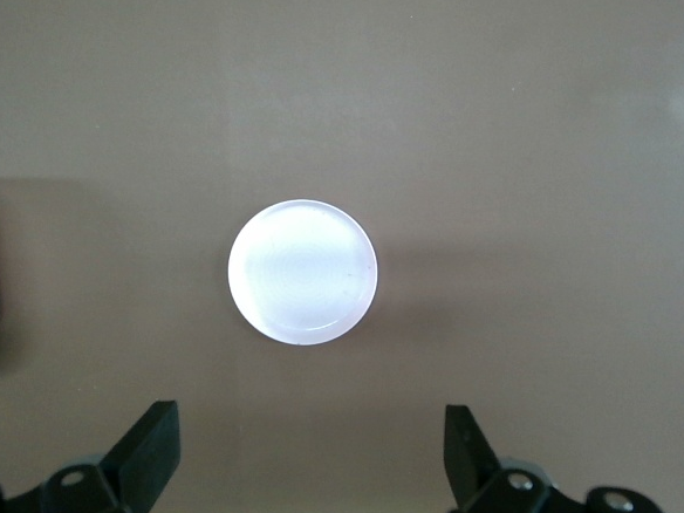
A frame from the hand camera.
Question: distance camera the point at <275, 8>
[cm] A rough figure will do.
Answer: 53 cm

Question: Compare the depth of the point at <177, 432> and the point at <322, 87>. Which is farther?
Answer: The point at <322, 87>

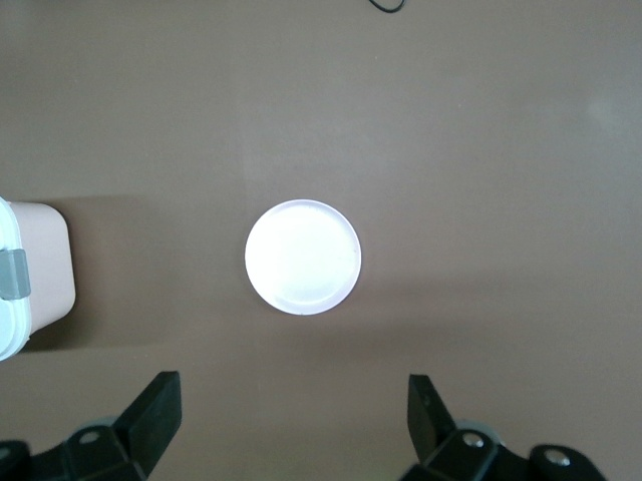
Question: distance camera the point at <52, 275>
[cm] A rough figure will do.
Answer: 59 cm

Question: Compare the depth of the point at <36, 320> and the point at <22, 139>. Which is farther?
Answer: The point at <22, 139>

